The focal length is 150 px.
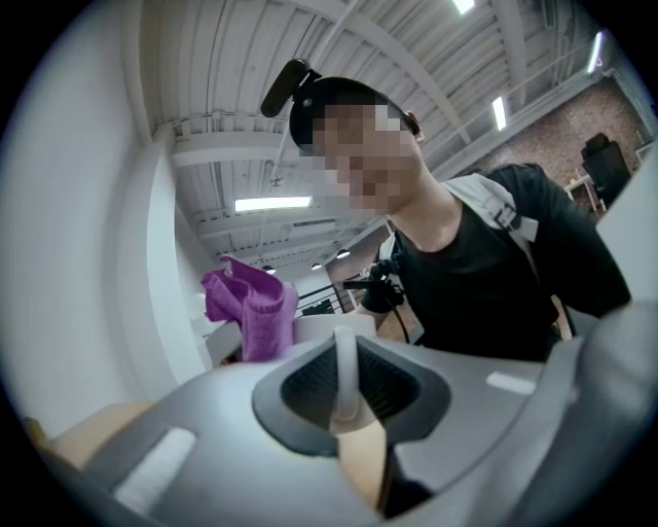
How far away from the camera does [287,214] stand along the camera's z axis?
358.2cm

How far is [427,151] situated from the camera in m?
2.786

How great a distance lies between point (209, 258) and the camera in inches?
126.78

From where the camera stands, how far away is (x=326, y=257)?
6.209 metres

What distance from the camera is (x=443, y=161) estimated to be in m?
3.277

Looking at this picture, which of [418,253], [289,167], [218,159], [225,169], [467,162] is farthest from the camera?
[467,162]

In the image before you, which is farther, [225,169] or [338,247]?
[338,247]

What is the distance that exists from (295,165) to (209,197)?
158.0cm

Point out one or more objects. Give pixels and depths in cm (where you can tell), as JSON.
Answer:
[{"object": "thin white handle", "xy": [344, 376], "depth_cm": 9.2}, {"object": "cloth", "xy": [253, 315]}]

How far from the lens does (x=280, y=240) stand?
468.3 centimetres

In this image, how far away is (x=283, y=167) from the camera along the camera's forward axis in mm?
2250

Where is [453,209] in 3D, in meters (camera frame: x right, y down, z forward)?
(0.186, -0.083, 0.206)

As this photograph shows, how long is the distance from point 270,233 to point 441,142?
15.321ft

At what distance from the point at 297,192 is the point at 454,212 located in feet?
11.054

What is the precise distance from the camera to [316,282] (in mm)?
5886

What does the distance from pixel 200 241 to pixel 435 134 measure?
5.690 metres

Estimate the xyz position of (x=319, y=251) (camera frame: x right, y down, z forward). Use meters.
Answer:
(-0.713, -0.387, 5.942)

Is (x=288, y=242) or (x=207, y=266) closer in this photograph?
(x=207, y=266)
